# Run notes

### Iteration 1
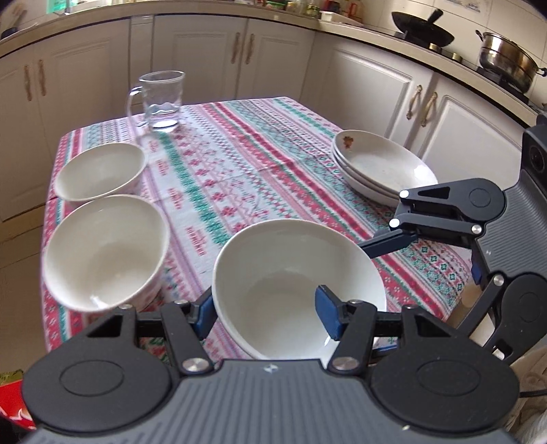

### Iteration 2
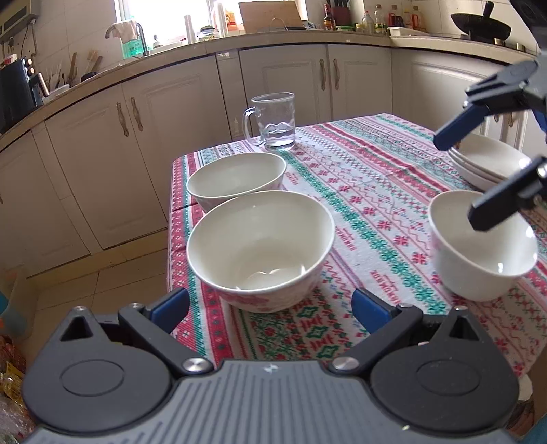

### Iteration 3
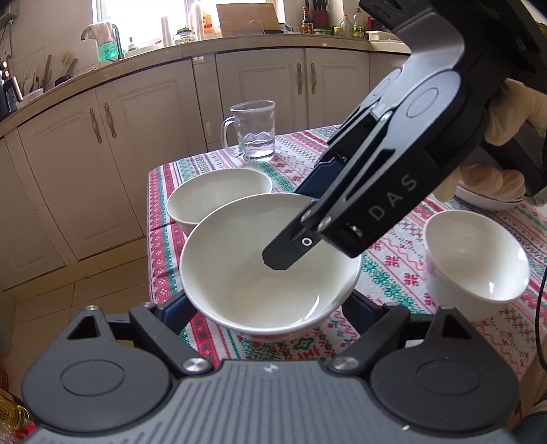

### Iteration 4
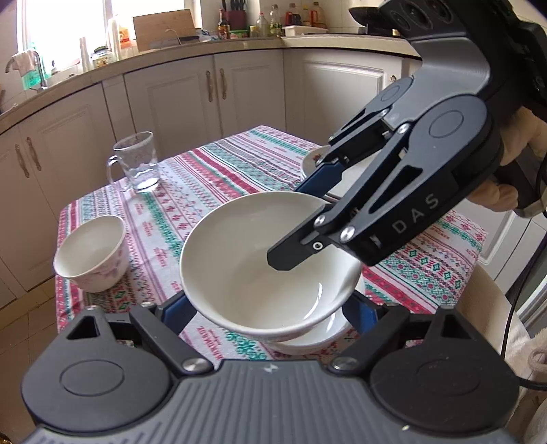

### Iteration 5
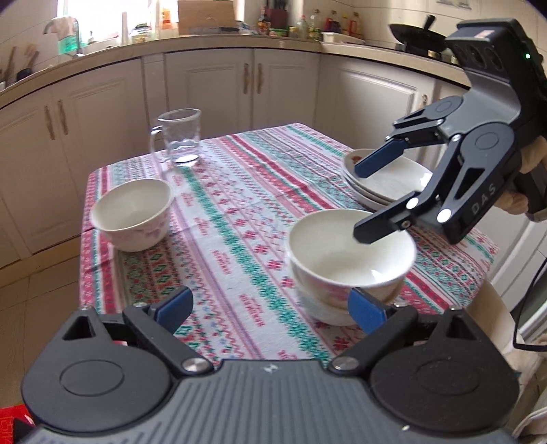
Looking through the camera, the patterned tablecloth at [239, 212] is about 35 centimetres away.
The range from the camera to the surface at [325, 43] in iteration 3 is 84 centimetres.
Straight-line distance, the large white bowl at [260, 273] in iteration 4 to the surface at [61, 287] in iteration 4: 31 centimetres.
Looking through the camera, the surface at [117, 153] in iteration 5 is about 86 centimetres away.
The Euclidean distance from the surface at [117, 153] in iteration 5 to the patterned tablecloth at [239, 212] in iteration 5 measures 82 centimetres.
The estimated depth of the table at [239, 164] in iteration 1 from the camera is 35 centimetres.
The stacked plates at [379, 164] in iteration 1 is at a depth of 41 centimetres.
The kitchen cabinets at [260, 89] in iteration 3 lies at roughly 91 centimetres from the camera.
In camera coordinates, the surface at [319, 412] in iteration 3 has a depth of 4 centimetres.
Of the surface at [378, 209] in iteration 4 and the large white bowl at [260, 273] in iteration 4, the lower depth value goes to the surface at [378, 209] in iteration 4.
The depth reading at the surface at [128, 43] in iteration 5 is 88 centimetres.
